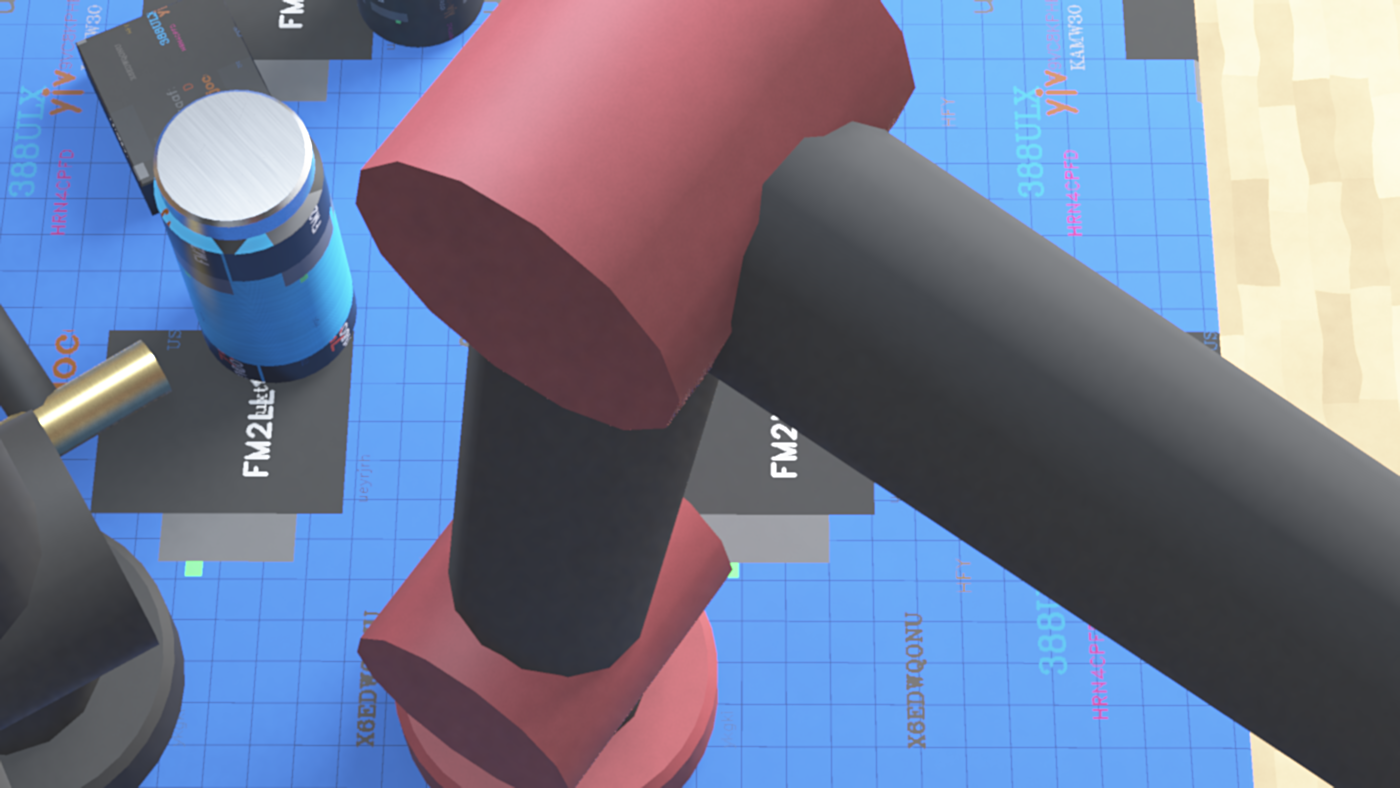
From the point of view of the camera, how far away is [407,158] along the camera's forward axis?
75.9 centimetres

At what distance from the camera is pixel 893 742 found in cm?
128.6

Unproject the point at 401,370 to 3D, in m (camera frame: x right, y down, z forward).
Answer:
(-0.136, -0.011, 1.366)

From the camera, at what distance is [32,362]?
53.01 inches

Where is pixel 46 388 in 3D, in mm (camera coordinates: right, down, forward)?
(-291, -2, 1339)

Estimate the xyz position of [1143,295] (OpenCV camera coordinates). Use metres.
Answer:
(0.204, -0.045, 1.378)

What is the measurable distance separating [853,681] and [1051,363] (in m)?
0.54

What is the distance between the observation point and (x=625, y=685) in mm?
1176

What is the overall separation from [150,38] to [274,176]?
0.20m

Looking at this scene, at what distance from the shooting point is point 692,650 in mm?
1268

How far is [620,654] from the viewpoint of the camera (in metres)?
1.16

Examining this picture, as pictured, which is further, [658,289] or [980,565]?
[980,565]

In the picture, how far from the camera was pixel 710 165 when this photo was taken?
2.490 feet

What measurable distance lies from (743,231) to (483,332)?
92 millimetres

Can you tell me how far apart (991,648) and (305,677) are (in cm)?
29.8

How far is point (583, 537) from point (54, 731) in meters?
0.36

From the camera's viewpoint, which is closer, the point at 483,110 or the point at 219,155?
the point at 483,110

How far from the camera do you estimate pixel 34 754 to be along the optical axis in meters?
1.25

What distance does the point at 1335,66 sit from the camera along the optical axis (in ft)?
7.84

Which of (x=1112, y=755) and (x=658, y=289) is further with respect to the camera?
(x=1112, y=755)

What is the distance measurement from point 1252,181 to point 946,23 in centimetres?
95.4
